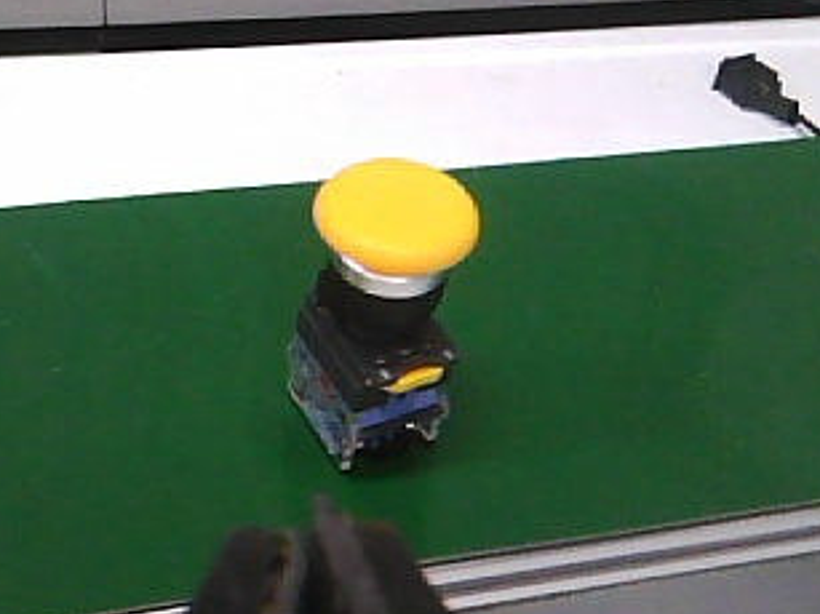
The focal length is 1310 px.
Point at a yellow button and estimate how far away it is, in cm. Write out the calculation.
Position in the image: (393, 220)
Edge pixels: (313, 218), (479, 218)
Apparent span = 479 - 313 = 166 px
Actual span: about 3.7 cm
Depth = focal length * actual span / apparent span = 1310 * 3.7 / 166 = 29.2 cm
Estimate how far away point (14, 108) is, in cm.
54.8
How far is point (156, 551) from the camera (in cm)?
31.6
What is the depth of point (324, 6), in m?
0.60
